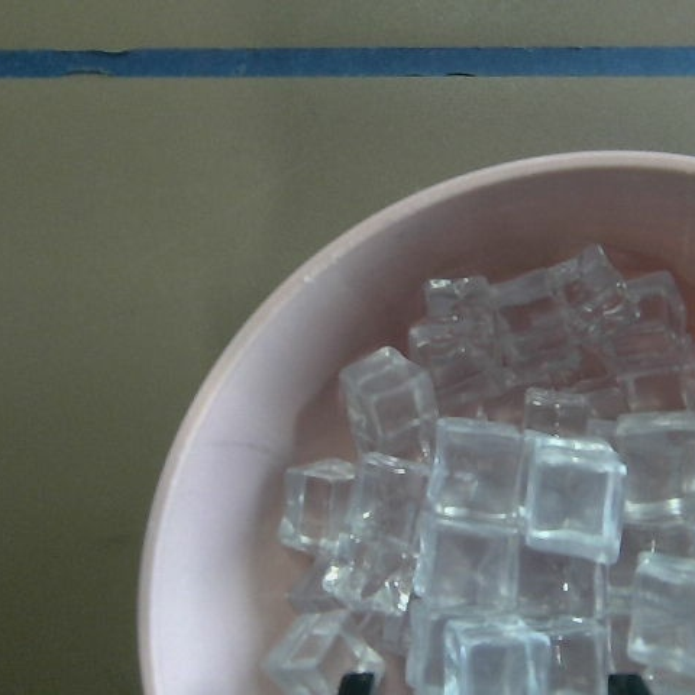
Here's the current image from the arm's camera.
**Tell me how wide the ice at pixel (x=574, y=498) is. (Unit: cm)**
2.3 centimeters

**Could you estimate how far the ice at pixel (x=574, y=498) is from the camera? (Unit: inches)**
6.4 inches

